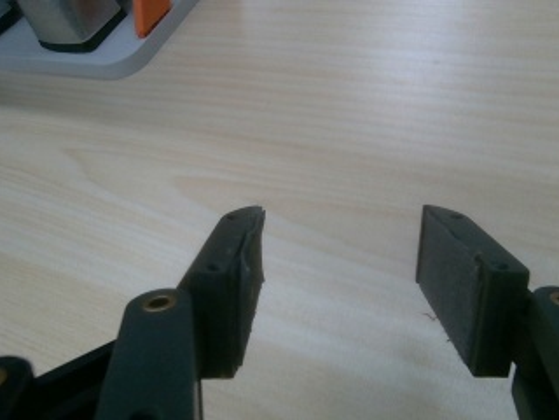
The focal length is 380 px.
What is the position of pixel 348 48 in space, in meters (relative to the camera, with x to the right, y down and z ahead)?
(0.044, -0.103, 0.239)

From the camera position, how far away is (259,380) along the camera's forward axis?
14.7 cm

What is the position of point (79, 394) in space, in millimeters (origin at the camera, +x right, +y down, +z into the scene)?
(-32, 30, 64)

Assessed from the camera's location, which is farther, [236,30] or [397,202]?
[236,30]

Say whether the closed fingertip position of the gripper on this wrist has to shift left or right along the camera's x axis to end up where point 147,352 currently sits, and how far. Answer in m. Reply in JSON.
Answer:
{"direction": "left", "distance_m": 0.036}

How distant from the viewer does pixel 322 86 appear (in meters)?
0.224

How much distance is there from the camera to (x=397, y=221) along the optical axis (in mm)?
169

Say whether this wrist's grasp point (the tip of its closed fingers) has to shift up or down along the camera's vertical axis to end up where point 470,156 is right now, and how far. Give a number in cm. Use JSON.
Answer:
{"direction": "up", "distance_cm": 3.2}

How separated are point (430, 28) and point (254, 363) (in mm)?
218

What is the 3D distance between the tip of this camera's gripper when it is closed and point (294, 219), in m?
0.072

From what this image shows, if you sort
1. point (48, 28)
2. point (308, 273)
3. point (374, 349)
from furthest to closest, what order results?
1. point (48, 28)
2. point (308, 273)
3. point (374, 349)

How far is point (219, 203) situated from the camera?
198 mm

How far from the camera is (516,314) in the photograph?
0.068m

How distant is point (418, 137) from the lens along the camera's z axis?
0.189 m

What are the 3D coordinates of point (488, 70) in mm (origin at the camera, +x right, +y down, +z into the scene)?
(116, -77, 202)

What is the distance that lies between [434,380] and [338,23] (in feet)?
0.739

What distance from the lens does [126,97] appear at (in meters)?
0.265

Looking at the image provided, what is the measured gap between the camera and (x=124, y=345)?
2.30 inches

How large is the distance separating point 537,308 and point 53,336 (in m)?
0.192

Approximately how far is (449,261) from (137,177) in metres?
0.186

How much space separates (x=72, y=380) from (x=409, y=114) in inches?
7.35

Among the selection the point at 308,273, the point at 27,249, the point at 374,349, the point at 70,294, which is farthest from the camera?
the point at 27,249

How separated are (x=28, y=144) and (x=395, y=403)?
0.882 feet

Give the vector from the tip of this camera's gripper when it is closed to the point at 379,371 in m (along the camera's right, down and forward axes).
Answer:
(0.020, 0.053, 0.027)

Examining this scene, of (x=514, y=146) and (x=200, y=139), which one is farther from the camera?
(x=200, y=139)

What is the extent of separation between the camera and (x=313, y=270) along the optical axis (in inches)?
6.54

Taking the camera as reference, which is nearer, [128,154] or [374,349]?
[374,349]
